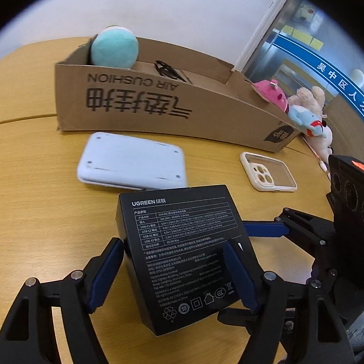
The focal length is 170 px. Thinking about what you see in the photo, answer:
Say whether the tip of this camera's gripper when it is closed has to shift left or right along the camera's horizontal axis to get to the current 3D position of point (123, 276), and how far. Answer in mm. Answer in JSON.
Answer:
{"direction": "left", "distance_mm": 41}

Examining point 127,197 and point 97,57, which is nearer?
point 127,197

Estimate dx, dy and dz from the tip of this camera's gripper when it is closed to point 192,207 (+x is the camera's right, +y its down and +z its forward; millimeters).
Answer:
(15, -24, 7)

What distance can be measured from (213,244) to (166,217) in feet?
0.137

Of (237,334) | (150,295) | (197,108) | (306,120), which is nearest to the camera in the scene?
(150,295)

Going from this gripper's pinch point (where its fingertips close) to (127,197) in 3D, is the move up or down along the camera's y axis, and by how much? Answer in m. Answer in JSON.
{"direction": "up", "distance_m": 0.033}

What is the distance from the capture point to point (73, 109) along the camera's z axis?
0.153m

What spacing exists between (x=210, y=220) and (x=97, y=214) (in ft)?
0.329

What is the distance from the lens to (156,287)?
0.092 metres

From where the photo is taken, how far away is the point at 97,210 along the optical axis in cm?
14.3

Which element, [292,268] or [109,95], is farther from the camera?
[292,268]

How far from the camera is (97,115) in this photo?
0.571ft

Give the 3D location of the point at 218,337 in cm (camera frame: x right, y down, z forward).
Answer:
(3.8, 14.6, 11.2)

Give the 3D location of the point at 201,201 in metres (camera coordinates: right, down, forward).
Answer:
(0.016, 0.016, 0.142)

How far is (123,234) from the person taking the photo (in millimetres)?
110

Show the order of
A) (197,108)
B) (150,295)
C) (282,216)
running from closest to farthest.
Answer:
(150,295) → (282,216) → (197,108)

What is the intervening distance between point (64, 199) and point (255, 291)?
168 millimetres

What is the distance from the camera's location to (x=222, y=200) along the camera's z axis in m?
0.151

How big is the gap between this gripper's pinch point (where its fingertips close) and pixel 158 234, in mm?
20

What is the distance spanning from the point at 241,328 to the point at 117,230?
164 millimetres

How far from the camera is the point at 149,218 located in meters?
0.116

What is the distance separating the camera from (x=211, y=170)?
0.233 meters

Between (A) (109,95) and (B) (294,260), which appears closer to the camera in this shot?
(A) (109,95)

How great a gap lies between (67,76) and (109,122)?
0.081 meters

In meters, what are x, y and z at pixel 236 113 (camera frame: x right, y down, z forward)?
(0.081, -0.100, 0.229)

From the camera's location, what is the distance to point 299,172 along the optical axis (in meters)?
0.378

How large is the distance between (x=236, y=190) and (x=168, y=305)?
6.95 inches
